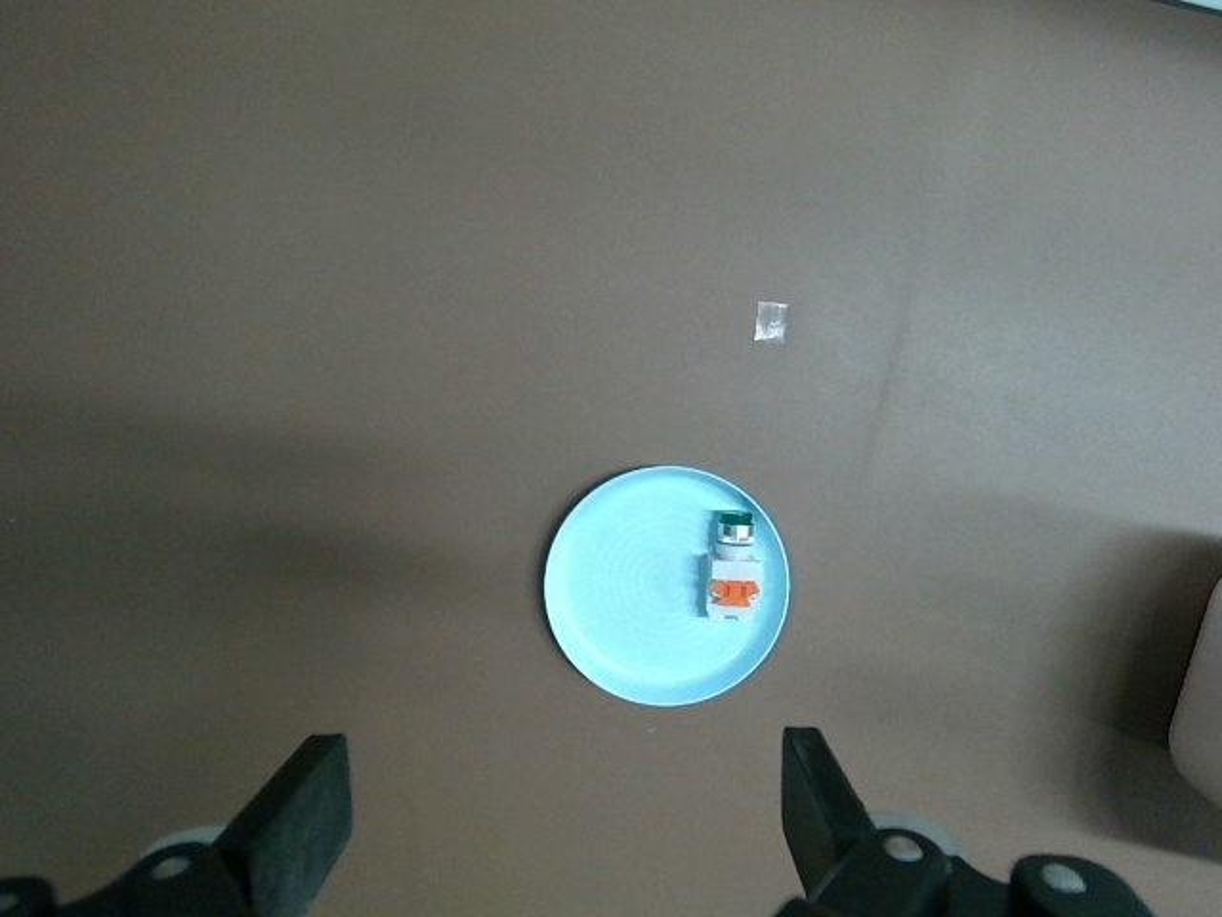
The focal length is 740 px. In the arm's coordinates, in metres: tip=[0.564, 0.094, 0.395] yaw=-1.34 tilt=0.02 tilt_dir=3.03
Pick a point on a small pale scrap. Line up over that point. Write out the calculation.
Small pale scrap: at (774, 314)
Going straight down, the gripper lands at: (608, 491)
Gap right in the image ≈ 0.125 m
Gap up in the image ≈ 0.130 m
Image right, in the arm's axes = (cos(yaw), sin(yaw)) = (cos(-1.34), sin(-1.34)) = (0.229, -0.973)
Image up, in the arm's axes = (-sin(yaw), cos(yaw)) = (0.973, 0.229)
Move = gap right × image right + gap up × image up = 0.125 × (0.229, -0.973) + 0.130 × (0.973, 0.229) = (0.155, -0.092) m
Goal = tip + move = (0.564, 0.094) + (0.155, -0.092) = (0.719, 0.002) m
Distance to move = √(0.155² + (-0.092)²) = 0.180 m
Lined up before moving (within 0.02 m)? 0.180 ≥ 0.02, so no
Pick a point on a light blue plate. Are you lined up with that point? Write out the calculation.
Light blue plate: at (625, 572)
Going straight down, the gripper lands at: (608, 491)
Gap right in the image ≈ 0.012 m
Gap up in the image ≈ -0.063 m
Image right, in the arm's axes = (cos(yaw), sin(yaw)) = (cos(-1.34), sin(-1.34)) = (0.229, -0.973)
Image up, in the arm's axes = (-sin(yaw), cos(yaw)) = (0.973, 0.229)
Move = gap right × image right + gap up × image up = 0.012 × (0.229, -0.973) + (-0.063) × (0.973, 0.229) = (-0.059, -0.026) m
Goal = tip + move = (0.564, 0.094) + (-0.059, -0.026) = (0.505, 0.068) m
Distance to move = √((-0.059)² + (-0.026)²) = 0.064 m
Lined up (within 0.02 m)? 0.064 ≥ 0.02, so no
